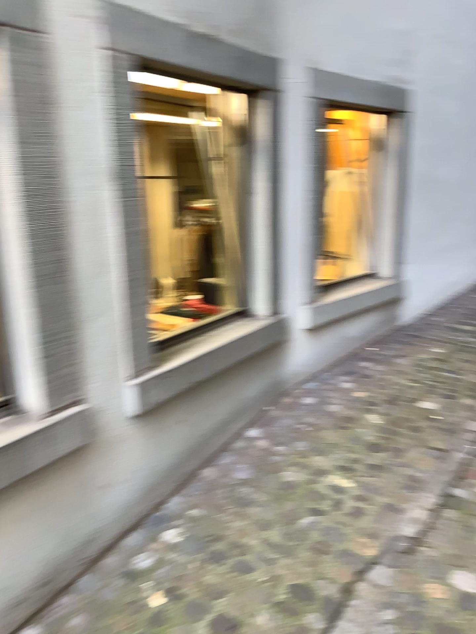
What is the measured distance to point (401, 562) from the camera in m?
1.85

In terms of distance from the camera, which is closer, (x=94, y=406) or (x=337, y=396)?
(x=94, y=406)

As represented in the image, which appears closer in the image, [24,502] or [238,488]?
[24,502]

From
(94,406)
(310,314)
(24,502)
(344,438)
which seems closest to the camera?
(24,502)

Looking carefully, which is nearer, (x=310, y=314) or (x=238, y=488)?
(x=238, y=488)

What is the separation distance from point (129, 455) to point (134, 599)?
1.77 ft

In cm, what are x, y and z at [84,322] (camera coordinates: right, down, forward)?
(-54, 4, 186)

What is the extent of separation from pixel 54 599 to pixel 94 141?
1571 millimetres

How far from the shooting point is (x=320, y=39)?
3.06 m

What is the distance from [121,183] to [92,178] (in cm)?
14

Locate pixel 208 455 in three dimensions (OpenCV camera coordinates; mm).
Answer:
(-138, 702, 2549)

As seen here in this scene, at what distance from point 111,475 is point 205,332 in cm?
87

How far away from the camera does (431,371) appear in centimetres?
324

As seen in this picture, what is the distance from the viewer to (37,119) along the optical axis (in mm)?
1604

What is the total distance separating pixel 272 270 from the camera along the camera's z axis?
3.04m

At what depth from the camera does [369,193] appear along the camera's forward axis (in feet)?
12.5

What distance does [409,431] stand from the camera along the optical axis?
8.64ft

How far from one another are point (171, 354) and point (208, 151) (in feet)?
3.71

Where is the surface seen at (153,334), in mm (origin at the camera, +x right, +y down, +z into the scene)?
(-393, 115, 2498)

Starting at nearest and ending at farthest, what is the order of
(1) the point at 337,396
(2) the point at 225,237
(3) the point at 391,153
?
(2) the point at 225,237
(1) the point at 337,396
(3) the point at 391,153

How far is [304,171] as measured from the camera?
10.4ft

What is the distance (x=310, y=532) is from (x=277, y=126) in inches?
79.8

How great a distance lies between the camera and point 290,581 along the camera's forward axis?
1806 mm
